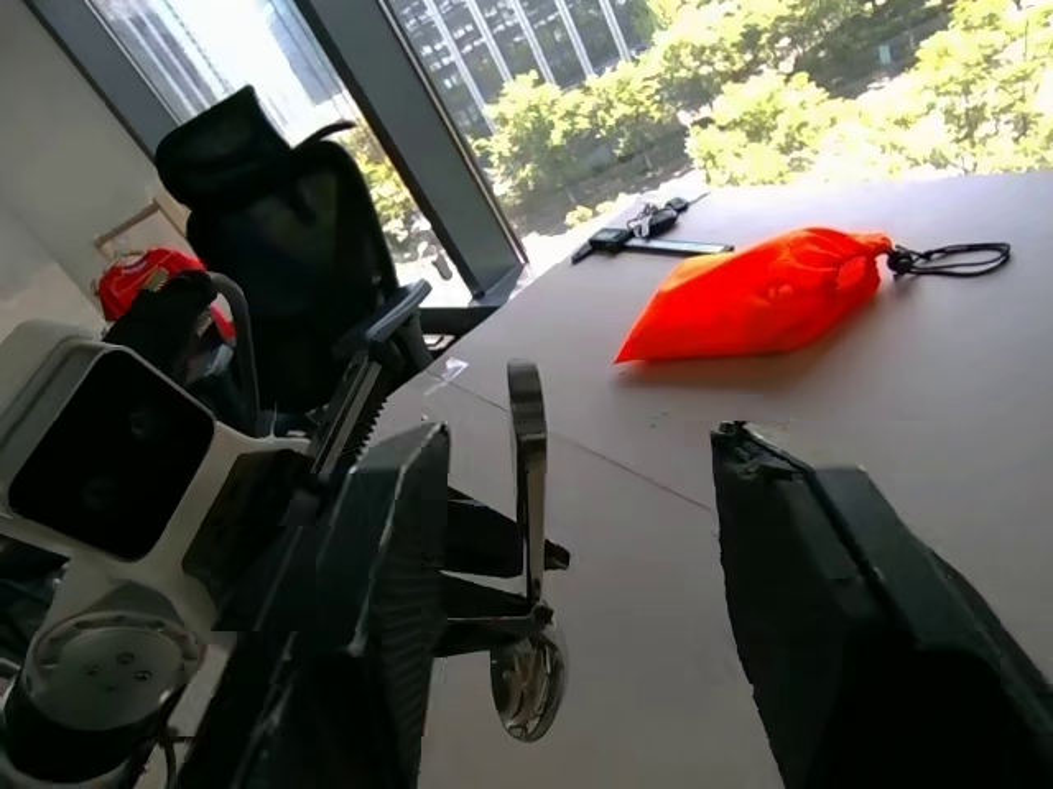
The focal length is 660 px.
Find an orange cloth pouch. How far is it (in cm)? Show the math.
Pixel: (762, 293)
Opposite edges: (629, 334), (880, 267)
Size in pixels = √((880 − 629)² + (334 − 267)²) = 260 px
Physical size ≈ 18.8 cm
Depth = focal length × physical size ÷ size in pixels = 660 × 18.8 ÷ 260 = 47.7 cm
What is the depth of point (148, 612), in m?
0.227
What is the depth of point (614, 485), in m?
0.460
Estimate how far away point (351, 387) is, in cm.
19.1
